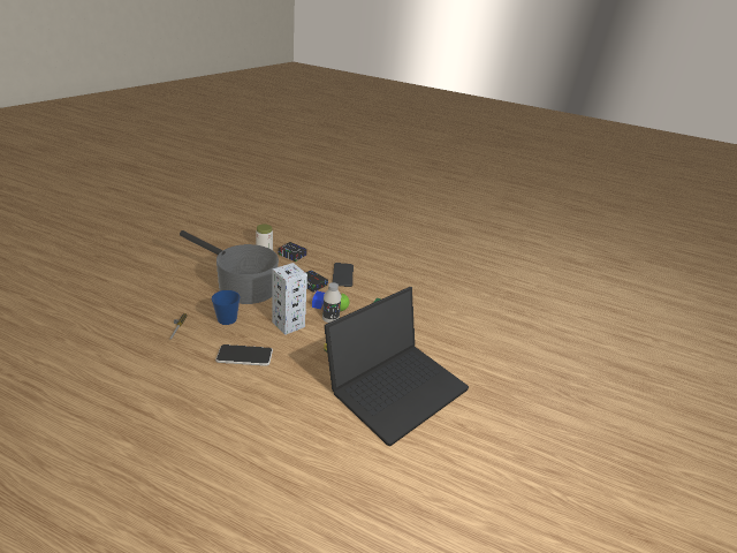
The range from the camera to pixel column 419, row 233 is 2.1m.
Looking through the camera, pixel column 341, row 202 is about 2.3m away.
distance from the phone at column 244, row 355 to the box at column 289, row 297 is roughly 0.2m
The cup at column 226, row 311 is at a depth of 1.4m.
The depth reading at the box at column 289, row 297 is 1.4m.
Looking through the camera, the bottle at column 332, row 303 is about 1.5m away.
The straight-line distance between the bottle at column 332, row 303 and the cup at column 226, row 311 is 0.3m.
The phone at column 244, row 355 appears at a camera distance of 1.3m.
